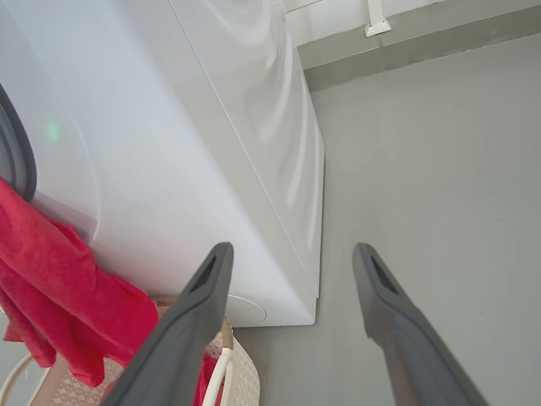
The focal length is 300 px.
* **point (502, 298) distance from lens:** 36.2 cm
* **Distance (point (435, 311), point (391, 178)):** 28.9 cm
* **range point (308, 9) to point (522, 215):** 93.7 cm
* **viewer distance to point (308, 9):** 104.9 cm
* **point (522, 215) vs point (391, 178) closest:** point (522, 215)
